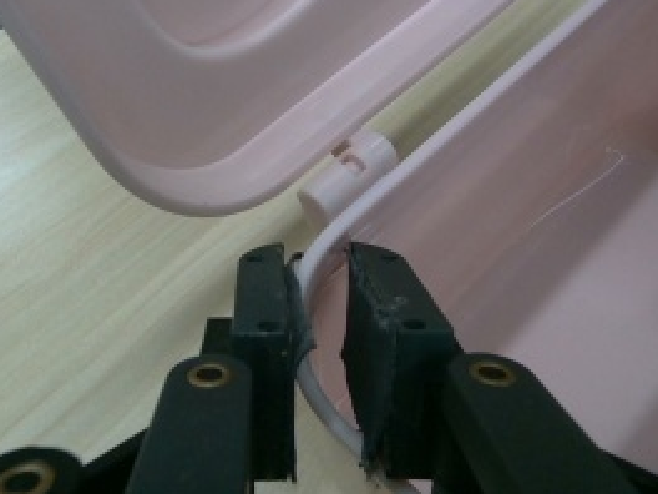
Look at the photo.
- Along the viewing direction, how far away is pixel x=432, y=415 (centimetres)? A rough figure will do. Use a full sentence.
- By my estimate, pixel x=432, y=415 is 8 centimetres from the camera.
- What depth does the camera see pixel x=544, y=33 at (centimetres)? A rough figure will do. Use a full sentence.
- Seen from the camera, pixel x=544, y=33 lies at a depth of 31 centimetres.
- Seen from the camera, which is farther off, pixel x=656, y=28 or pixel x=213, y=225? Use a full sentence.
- Of pixel x=656, y=28 and pixel x=213, y=225, the one with the larger depth is pixel x=213, y=225.
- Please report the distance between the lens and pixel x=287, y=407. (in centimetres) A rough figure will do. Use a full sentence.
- Relative to the camera, pixel x=287, y=407 sits at a depth of 8 centimetres.
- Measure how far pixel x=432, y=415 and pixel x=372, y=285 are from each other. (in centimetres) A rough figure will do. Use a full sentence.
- Pixel x=372, y=285 lies at a distance from pixel x=432, y=415 of about 2 centimetres.
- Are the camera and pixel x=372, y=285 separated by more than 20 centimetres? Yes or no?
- no
